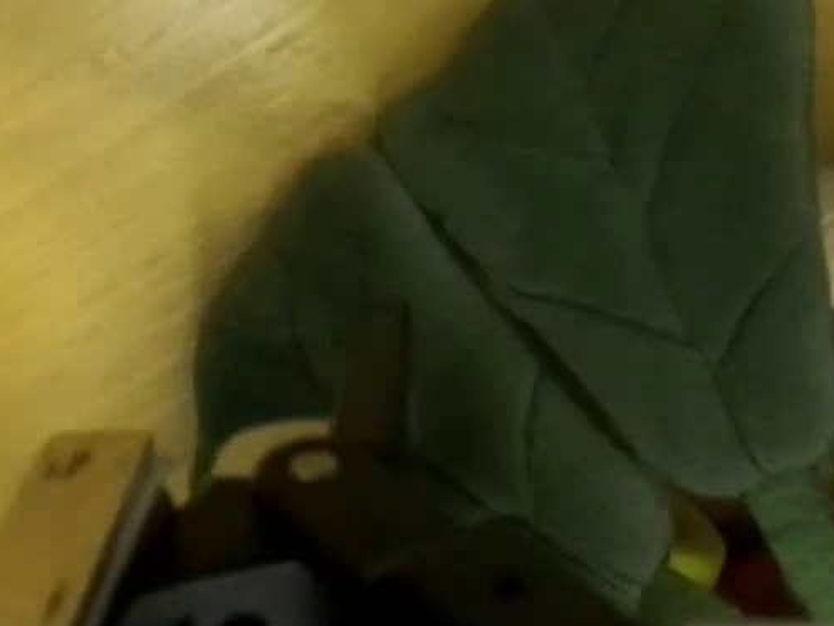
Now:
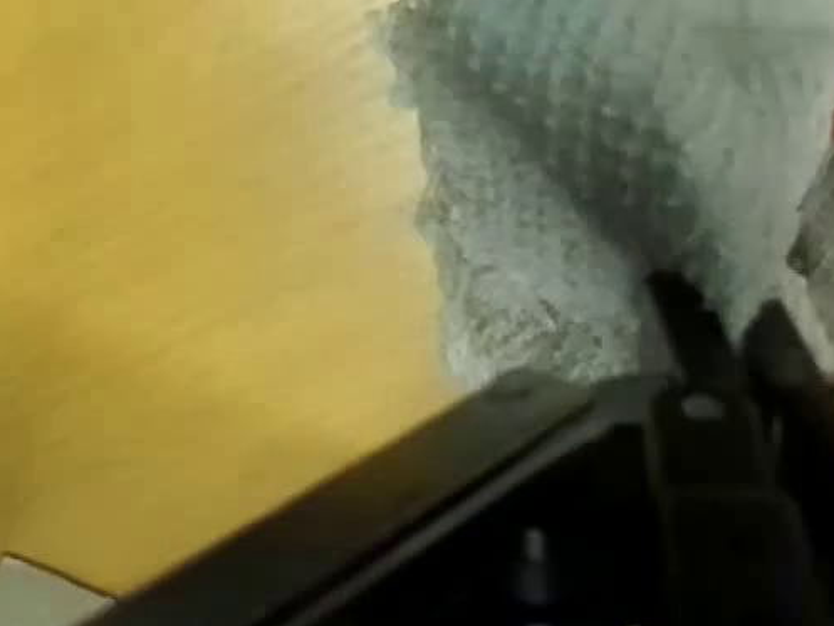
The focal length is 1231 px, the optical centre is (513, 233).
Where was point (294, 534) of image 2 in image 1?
on the gripper
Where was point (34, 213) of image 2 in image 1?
out of view
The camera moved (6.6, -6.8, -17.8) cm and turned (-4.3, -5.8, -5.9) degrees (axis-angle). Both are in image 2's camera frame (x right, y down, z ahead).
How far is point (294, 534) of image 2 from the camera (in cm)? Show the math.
Match in image 1: it moves with the camera, so can't triangulate
Depth ≈ 10.5 cm
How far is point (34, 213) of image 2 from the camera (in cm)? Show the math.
Match in image 1: out of view, so can't triangulate
Depth ≈ 35.6 cm
